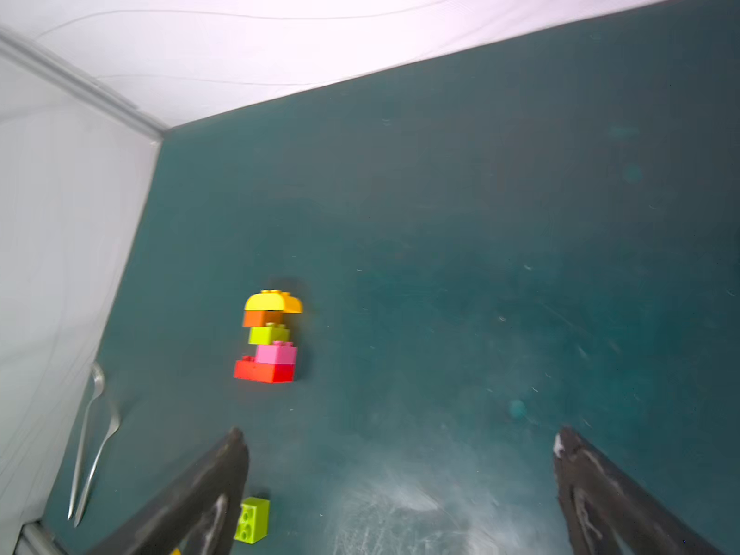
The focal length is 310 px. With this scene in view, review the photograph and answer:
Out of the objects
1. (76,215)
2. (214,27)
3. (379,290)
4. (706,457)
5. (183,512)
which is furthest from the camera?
(76,215)

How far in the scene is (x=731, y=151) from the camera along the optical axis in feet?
0.768

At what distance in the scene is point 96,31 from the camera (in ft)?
1.612

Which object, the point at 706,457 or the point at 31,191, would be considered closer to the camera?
the point at 706,457

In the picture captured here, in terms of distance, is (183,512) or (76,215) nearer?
(183,512)

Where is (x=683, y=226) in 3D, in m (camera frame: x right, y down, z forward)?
(0.259, -0.039, 0.239)

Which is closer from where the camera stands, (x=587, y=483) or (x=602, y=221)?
(x=587, y=483)

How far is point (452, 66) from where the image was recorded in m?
0.387

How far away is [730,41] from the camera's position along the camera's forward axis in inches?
9.89

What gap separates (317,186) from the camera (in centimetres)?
45.0

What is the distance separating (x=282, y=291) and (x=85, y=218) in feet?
1.581

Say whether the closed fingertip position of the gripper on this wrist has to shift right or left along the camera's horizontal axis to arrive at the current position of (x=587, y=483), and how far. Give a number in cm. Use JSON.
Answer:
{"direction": "right", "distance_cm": 4.9}

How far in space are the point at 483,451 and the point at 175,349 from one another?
1.558ft

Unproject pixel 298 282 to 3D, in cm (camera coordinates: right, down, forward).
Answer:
(-9.4, 0.6, 42.4)

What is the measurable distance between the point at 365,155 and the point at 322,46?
154mm

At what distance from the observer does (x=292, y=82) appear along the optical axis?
0.503 m

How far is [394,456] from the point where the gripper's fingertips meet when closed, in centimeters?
24.4

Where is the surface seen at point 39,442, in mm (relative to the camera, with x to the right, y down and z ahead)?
(-589, 275, 603)

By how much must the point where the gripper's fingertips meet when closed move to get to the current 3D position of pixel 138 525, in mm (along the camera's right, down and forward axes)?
(-53, -4, -30)

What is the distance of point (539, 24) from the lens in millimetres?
338

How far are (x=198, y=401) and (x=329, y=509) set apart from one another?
247 mm

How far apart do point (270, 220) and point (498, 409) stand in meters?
0.386

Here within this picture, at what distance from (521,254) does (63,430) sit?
2.750 feet

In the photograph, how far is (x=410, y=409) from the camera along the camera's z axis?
1.023 ft

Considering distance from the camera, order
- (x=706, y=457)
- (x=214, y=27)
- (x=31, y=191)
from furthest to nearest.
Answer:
(x=31, y=191), (x=214, y=27), (x=706, y=457)

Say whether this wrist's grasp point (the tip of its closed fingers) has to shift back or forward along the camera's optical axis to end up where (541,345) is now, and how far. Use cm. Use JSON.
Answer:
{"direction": "forward", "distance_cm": 17.3}

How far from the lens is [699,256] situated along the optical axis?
229 millimetres
